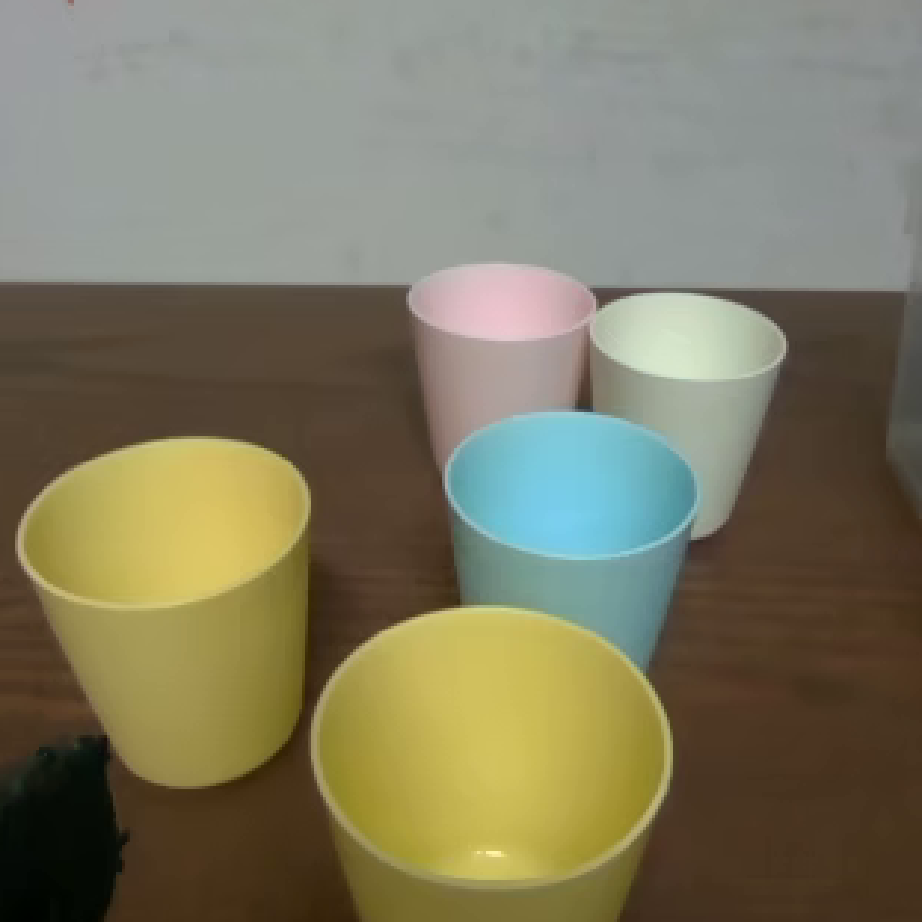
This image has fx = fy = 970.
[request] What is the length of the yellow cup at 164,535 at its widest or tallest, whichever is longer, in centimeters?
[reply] Estimated 10 cm.
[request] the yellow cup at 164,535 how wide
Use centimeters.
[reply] Roughly 6 cm.
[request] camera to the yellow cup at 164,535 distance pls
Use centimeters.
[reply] 29 cm from the camera.
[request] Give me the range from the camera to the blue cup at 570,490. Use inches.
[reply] The depth is 13 in.
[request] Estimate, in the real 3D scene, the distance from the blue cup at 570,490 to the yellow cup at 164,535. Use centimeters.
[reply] 13 cm or so.
